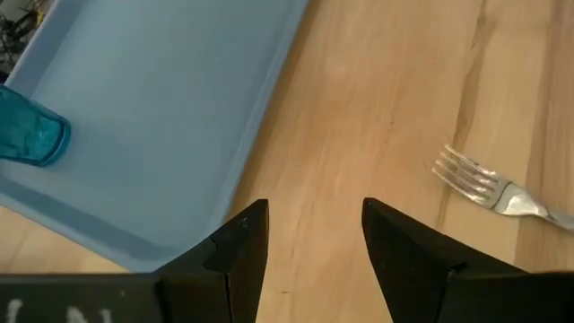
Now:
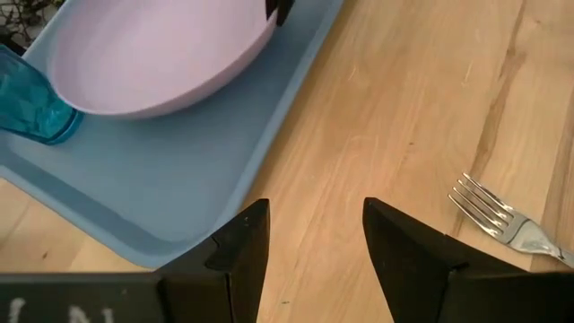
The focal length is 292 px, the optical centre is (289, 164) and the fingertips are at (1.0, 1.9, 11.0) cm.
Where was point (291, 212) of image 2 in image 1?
[283, 203]
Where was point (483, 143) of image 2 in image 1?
[462, 115]
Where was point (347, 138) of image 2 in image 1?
[329, 125]
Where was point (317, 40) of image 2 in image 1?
[290, 32]
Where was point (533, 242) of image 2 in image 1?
[518, 203]
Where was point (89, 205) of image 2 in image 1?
[86, 220]
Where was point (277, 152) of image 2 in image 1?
[263, 147]
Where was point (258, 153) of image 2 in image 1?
[243, 150]
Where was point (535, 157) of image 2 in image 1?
[514, 121]
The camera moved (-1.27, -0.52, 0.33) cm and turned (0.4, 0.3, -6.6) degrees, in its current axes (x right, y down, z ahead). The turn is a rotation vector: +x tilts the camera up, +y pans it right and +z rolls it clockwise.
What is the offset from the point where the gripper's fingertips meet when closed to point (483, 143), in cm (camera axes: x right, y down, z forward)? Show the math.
Same point in image 1: (462, 115)
Lens distortion: small
Without the rotation = (462, 115) rotated by (-0.4, -0.3, 6.6) degrees = (464, 137)
Disparity in x = 464 - 483 = -19 px
Pixels from centre = 464 - 289 = 175 px
Depth = (focal length · move right - pixels from centre · move ahead) / disparity = (292 · (-1.27) - 175 · 0.33) / (-19) = (-370.84 - 57.75) / (-19) = -428.59 / (-19) = 22.6 cm
Right of the camera ≈ 15.2 cm
Down from the camera ≈ -1.7 cm
From the fingertips = (right, down, depth) - fingertips = (15.2, -1.7, 22.6) - (1.0, 1.9, 11.0) = (14.2, -3.6, 11.6) cm
Between the fingers? no
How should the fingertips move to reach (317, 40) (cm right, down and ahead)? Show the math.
Same point in image 1: (290, 32)
Lens distortion: small
Without the rotation = (290, 32) rotated by (-0.4, -0.3, 6.6) degrees = (303, 35)
Disparity in x = 303 - 317 = -14 px
Pixels from centre = 303 - 289 = 14 px
Depth = (focal length · move right - pixels from centre · move ahead) / disparity = (292 · (-1.27) - 14 · 0.33) / (-14) = (-370.84 - 4.62) / (-14) = -375.46 / (-14) = 26.8 cm
Right of the camera = (x - centre x) · depth / focal length = (317 - 289) · 26.8 / 292 = 2.6 cm
Down from the camera = (y - centre y) · depth / focal length = (40 - 164) · 26.8 / 292 = -11.4 cm
From the fingertips = (right, down, depth) - fingertips = (2.6, -11.4, 26.8) - (1.0, 1.9, 11.0) = (1.6, -13.3, 15.8) cm
Between the fingers? no
